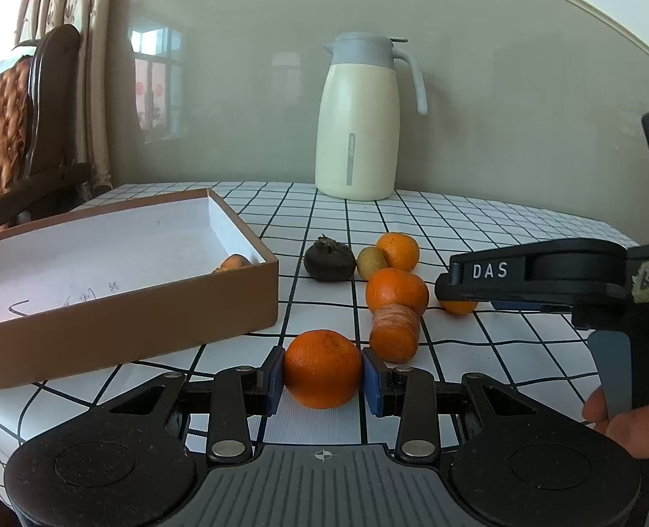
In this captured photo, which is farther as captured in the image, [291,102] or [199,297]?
[291,102]

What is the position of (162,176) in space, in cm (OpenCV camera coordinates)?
(-35.2, -19.2, 62.1)

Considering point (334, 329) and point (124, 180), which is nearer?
point (334, 329)

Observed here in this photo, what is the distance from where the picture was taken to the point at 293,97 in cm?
55.4

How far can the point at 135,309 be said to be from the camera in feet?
0.497

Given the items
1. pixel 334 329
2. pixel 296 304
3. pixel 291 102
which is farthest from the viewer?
pixel 291 102

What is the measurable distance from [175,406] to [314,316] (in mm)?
150

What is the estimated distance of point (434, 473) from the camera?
1.99 inches

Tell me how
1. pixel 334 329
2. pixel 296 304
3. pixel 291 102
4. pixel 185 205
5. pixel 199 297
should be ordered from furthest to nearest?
1. pixel 291 102
2. pixel 185 205
3. pixel 296 304
4. pixel 334 329
5. pixel 199 297

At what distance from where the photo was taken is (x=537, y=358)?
0.591 feet

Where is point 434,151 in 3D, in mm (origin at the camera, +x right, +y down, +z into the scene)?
(216, -222, 582)

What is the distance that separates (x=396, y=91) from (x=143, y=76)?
0.524 meters

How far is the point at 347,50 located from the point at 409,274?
0.388 meters

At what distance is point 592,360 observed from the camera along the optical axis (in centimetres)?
17.1

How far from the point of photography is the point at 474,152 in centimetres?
57.7

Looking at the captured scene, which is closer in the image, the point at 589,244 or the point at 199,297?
the point at 589,244

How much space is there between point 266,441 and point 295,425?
1.6 cm

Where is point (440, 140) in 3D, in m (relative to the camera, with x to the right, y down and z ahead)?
(0.226, -0.243, 0.572)

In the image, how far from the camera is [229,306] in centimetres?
18.3

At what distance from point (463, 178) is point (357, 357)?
22.99 inches

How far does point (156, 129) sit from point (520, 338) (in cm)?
71.4

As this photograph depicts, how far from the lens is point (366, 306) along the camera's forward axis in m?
0.235

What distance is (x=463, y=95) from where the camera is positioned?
1.742ft
